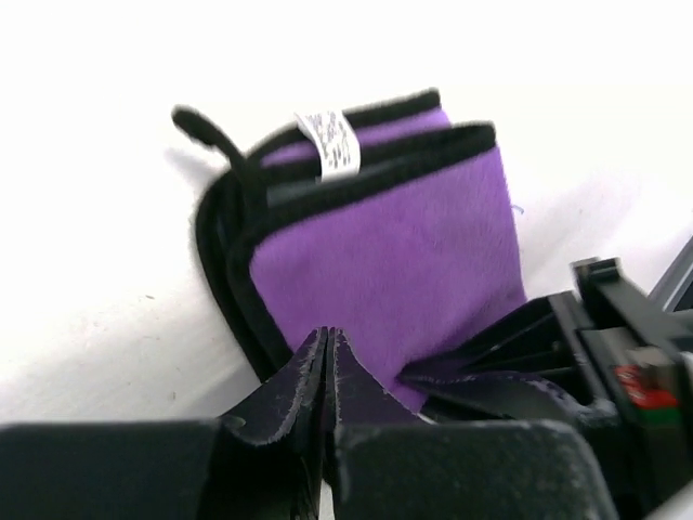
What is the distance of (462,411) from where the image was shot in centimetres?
17.0

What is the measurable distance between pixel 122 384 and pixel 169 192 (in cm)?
7.7

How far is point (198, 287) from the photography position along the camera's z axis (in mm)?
175

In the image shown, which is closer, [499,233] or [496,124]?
[499,233]

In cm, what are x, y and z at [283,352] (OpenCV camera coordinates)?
(-3.0, 3.8, 18.0)

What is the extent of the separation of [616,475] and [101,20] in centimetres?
23.0

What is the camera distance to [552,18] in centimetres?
30.8

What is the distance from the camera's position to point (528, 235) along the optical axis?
0.275 meters

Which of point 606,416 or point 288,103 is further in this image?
point 288,103

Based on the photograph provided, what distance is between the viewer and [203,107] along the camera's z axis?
182 millimetres

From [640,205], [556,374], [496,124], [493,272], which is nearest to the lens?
[556,374]

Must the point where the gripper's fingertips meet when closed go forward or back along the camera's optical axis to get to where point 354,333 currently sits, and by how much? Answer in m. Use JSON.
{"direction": "forward", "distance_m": 0.047}

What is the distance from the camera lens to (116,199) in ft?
0.535

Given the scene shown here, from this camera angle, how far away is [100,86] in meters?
0.164

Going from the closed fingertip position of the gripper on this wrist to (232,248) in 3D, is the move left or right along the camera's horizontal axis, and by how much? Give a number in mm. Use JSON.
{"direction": "left", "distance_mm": 42}

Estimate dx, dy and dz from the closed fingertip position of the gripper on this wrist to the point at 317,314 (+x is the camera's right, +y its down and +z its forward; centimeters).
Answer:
(-0.8, -0.2, 4.0)

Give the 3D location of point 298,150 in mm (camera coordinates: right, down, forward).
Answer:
(-25, -51, 191)

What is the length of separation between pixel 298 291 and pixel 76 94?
11.5 centimetres

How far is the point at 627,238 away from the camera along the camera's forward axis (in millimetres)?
332

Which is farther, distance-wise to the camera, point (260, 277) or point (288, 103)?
point (288, 103)

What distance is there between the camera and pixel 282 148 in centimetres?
19.0

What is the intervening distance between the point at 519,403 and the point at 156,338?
0.444 ft

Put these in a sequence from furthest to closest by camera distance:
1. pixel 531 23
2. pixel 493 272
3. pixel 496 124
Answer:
pixel 531 23
pixel 496 124
pixel 493 272

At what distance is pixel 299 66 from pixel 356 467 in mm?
209

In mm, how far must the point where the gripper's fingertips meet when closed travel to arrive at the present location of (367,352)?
54

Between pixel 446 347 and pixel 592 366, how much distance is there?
0.104 m

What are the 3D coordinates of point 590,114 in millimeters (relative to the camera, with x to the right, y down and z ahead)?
(182, -115, 321)
